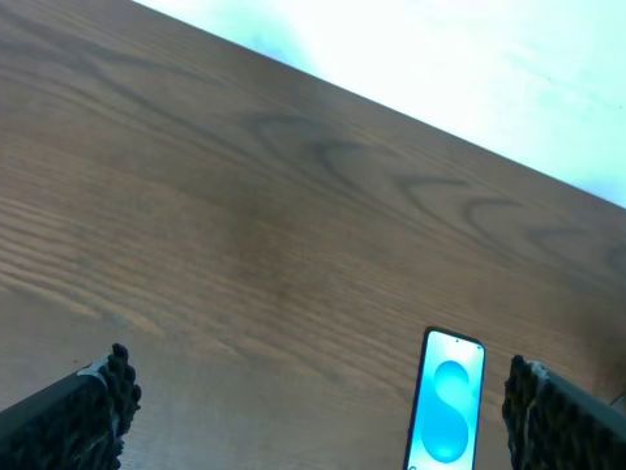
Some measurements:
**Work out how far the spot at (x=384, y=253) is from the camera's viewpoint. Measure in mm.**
Roughly 491 millimeters.

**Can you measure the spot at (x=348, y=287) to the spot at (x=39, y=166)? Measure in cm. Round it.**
Roughly 33 centimeters.

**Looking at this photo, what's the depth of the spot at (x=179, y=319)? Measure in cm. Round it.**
Roughly 41 centimeters.

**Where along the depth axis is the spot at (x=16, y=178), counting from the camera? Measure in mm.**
Roughly 409 millimeters.

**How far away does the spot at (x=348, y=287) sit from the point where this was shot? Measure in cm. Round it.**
Roughly 47 centimeters.

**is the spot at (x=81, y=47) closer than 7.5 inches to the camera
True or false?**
False.

